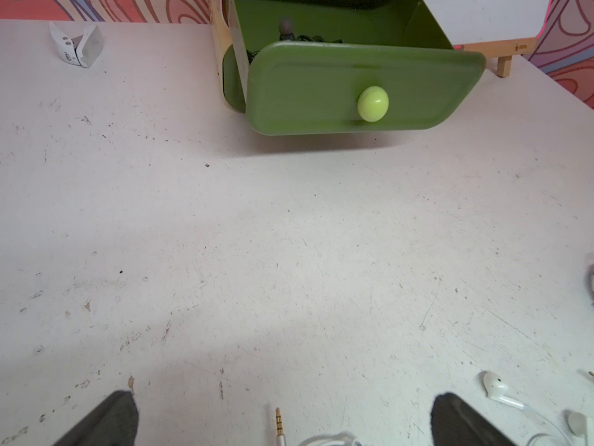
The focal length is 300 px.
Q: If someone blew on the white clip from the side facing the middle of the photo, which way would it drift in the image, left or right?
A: left
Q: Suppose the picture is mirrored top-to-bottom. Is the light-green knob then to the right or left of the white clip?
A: right
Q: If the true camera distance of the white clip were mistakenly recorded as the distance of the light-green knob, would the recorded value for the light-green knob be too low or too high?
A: too high
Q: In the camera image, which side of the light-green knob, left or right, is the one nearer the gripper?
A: left
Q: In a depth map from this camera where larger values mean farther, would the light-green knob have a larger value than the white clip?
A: no
